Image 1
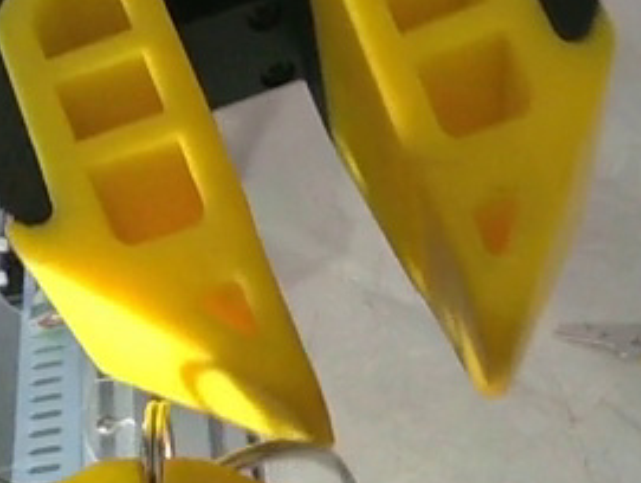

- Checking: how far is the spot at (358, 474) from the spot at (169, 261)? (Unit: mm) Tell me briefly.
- Close to 394mm.
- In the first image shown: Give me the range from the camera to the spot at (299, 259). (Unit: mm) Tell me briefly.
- It's 564mm away.
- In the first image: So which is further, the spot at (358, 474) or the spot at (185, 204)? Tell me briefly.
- The spot at (358, 474) sits farther back.
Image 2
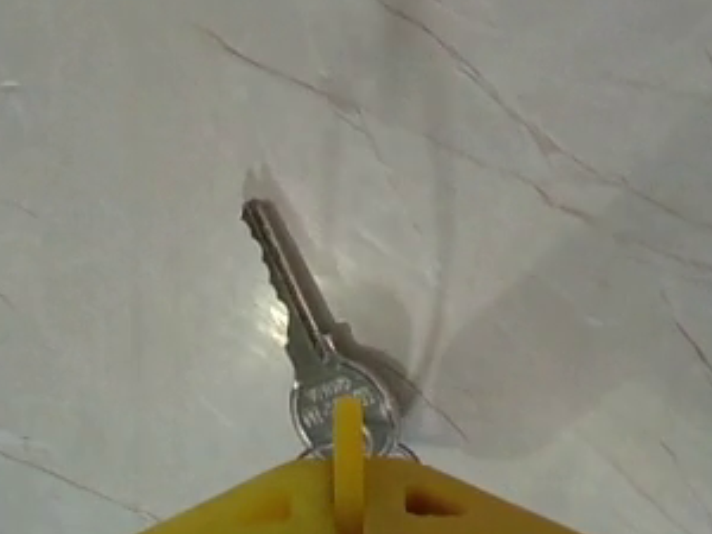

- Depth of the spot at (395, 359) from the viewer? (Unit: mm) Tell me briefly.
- About 136mm from the camera.
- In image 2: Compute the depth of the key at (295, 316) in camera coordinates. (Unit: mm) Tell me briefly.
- Looks like 141mm.
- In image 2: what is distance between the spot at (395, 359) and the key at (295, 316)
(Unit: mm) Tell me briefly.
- I'd say 16mm.
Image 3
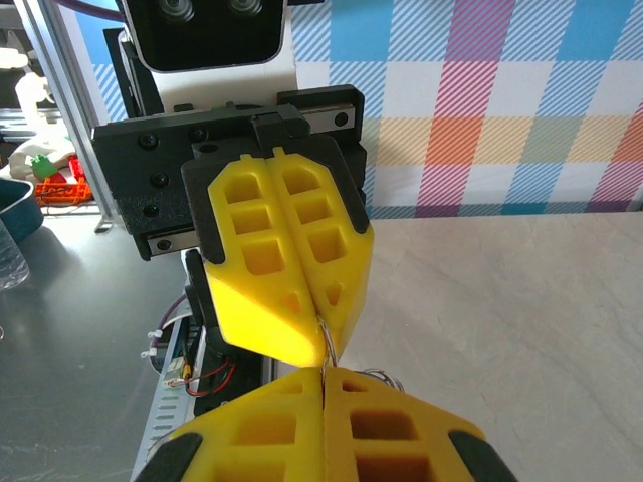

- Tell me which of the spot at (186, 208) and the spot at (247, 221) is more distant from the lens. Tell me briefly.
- The spot at (186, 208) is more distant.
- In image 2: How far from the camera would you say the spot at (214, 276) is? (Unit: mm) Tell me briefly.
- About 145mm.
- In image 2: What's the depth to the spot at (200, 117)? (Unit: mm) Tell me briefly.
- Approximately 139mm.
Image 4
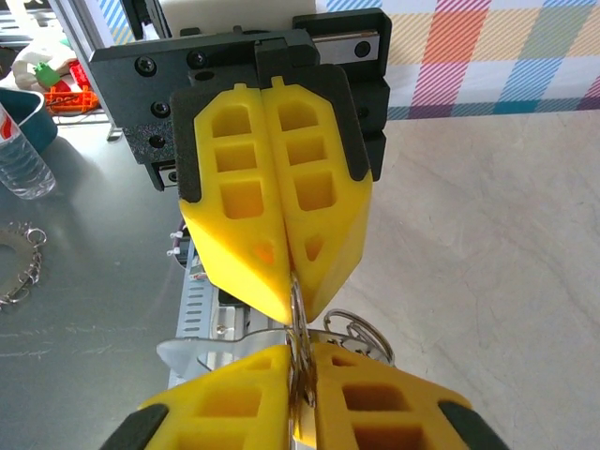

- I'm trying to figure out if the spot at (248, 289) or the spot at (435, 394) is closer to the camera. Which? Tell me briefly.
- The spot at (435, 394) is in front.
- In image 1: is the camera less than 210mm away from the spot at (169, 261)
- Yes
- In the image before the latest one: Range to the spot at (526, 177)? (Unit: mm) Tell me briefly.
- About 733mm from the camera.
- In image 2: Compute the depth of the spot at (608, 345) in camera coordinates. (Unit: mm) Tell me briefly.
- The spot at (608, 345) sits about 123mm away.
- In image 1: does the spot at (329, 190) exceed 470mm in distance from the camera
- Yes
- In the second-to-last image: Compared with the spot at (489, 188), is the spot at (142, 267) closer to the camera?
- Yes
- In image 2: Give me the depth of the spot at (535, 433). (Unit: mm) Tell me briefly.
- Approximately 130mm.
